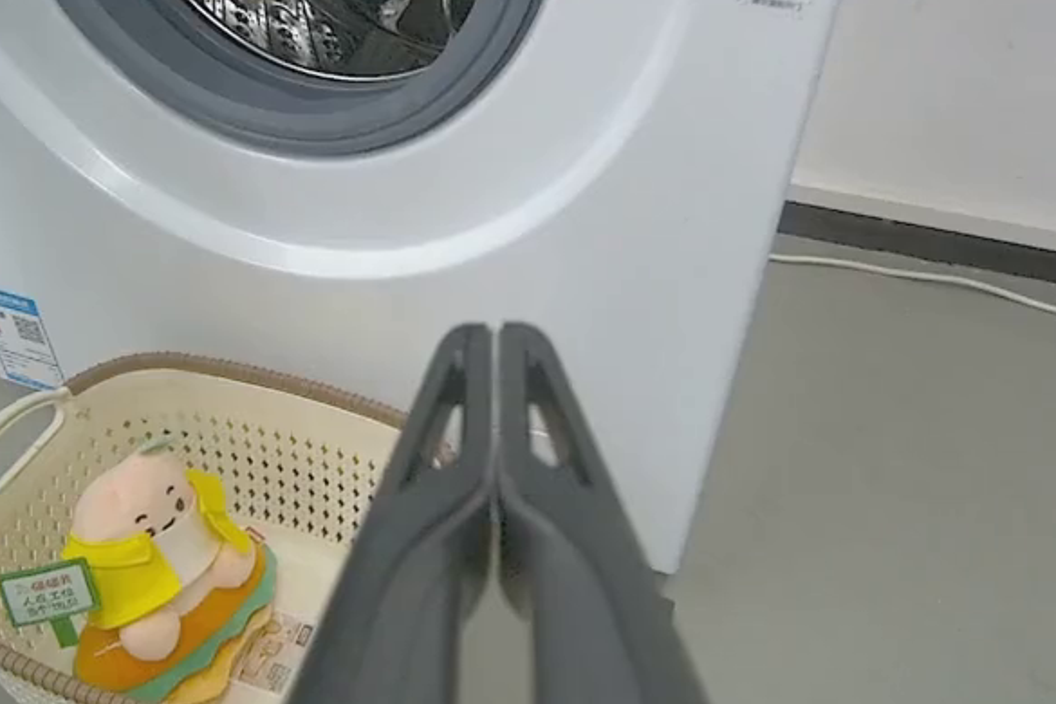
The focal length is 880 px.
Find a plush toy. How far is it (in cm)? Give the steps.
Location: (185, 574)
Edges: (63, 547), (269, 603)
Apparent size = sqrt((269 - 63)^2 + (603 - 547)^2) = 213 px
True size: about 14.1 cm
Distance = focal length * true size / apparent size = 880 * 14.1 / 213 = 58.3 cm
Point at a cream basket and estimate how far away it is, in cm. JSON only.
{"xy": [266, 430], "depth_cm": 64.3}
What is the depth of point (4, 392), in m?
0.822
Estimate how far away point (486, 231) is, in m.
0.526
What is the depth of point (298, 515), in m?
0.672
